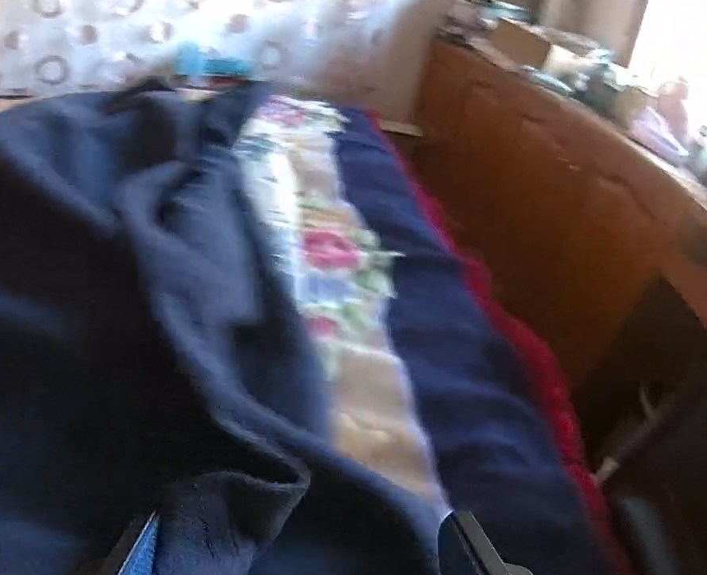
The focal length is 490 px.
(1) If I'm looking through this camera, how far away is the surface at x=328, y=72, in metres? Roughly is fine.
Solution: 1.98
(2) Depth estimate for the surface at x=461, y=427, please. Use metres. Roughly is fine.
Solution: 0.51
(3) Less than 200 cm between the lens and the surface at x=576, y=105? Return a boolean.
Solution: True
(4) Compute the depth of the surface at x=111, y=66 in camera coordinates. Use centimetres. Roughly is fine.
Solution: 175
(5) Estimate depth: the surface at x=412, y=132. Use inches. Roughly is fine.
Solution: 83
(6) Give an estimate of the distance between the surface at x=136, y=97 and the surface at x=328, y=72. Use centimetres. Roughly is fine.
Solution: 195
